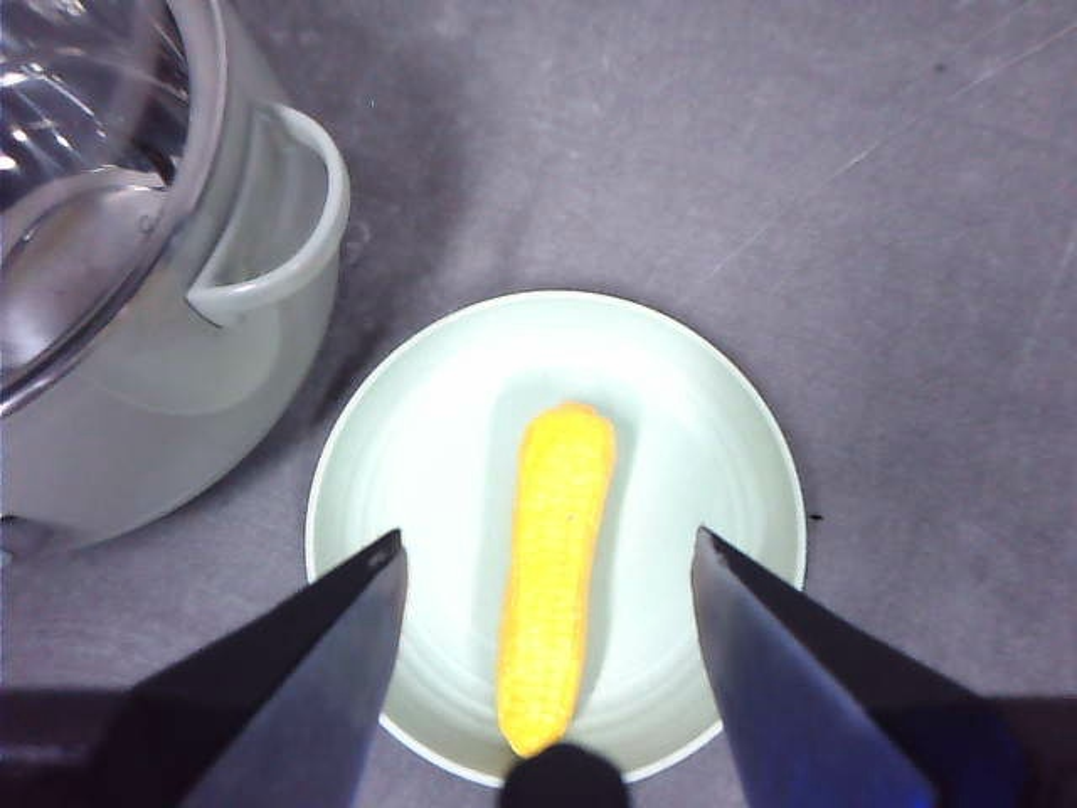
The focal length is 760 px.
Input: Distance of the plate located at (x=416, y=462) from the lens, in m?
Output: Roughly 0.328 m.
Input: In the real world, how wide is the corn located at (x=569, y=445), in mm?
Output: Roughly 30 mm.
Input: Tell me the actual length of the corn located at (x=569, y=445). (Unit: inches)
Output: Roughly 5.2 in.
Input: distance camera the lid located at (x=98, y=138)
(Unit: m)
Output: Roughly 0.333 m.
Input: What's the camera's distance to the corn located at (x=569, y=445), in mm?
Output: Roughly 294 mm.
